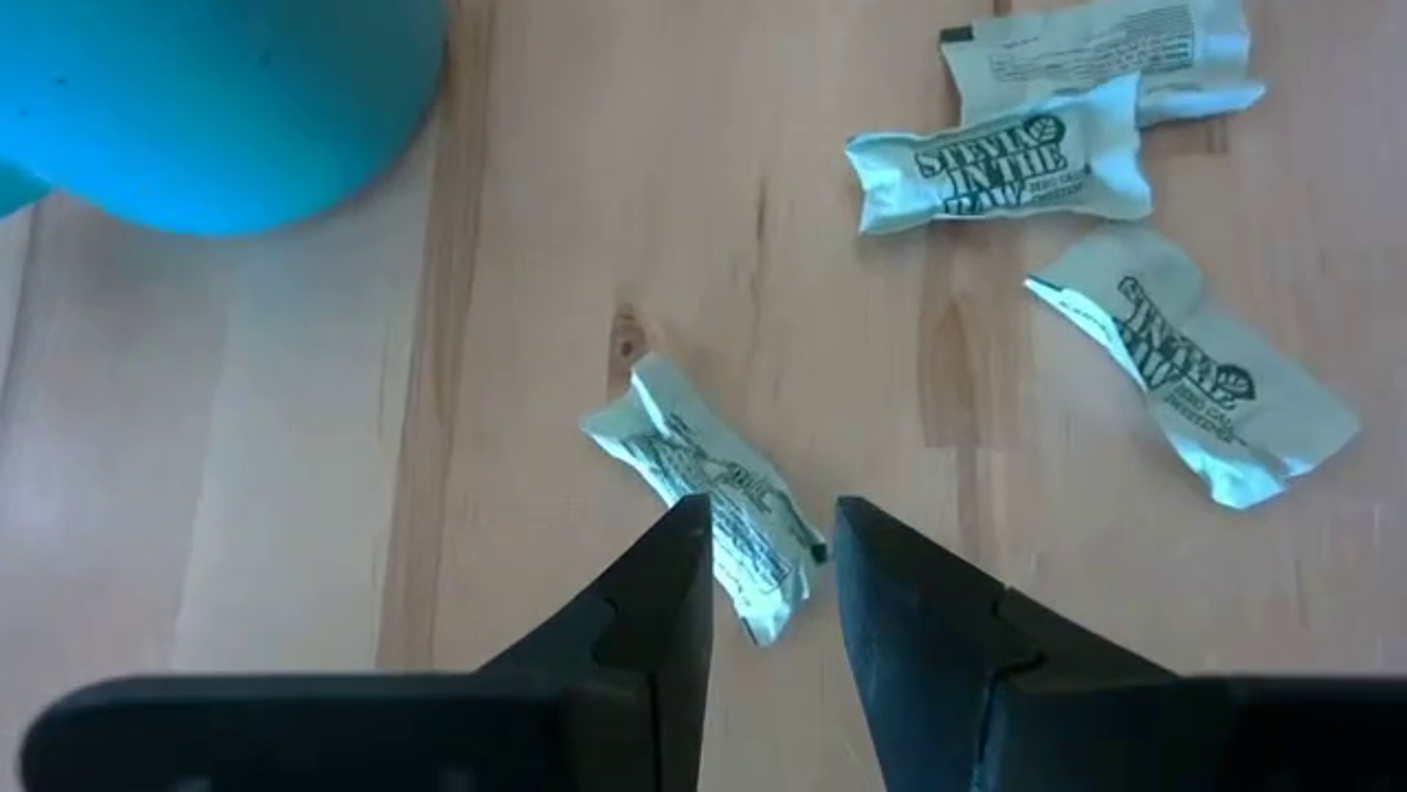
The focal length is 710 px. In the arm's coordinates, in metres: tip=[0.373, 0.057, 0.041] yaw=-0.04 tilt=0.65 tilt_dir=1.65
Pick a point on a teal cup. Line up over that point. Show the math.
Teal cup: pixel (212, 113)
Where the gripper would land: (776, 544)
Offset right in the picture ≈ -0.097 m
Offset up in the picture ≈ 0.071 m
Picture right, in the arm's axes = (cos(yaw), sin(yaw)) = (cos(-0.04), sin(-0.04)) = (0.999, -0.040)
Picture up, in the arm's axes = (-sin(yaw), cos(yaw)) = (0.040, 0.999)
Move = offset right × picture right + offset up × picture up = -0.097 × (0.999, -0.040) + 0.071 × (0.040, 0.999) = (-0.094, 0.075) m
Goal = tip + move = (0.373, 0.057) + (-0.094, 0.075) = (0.279, 0.132) m
Length of the move = √((-0.094)² + 0.075²) = 0.120 m
Already lined up (within 0.02 m)? 0.120 ≥ 0.02, so no
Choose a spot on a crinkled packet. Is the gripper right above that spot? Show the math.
Crinkled packet: pixel (1254, 421)
Where the gripper would land: (776, 544)
Offset right in the picture ≈ 0.091 m
Offset up in the picture ≈ 0.023 m
Picture right, in the arm's axes = (cos(yaw), sin(yaw)) = (cos(-0.04), sin(-0.04)) = (0.999, -0.040)
Picture up, in the arm's axes = (-sin(yaw), cos(yaw)) = (0.040, 0.999)
Move = offset right × picture right + offset up × picture up = 0.091 × (0.999, -0.040) + 0.023 × (0.040, 0.999) = (0.092, 0.019) m
Goal = tip + move = (0.373, 0.057) + (0.092, 0.019) = (0.465, 0.076) m
Length of the move = √(0.092² + 0.019²) = 0.094 m
Lined up (within 0.02 m)? 0.094 ≥ 0.02, so no
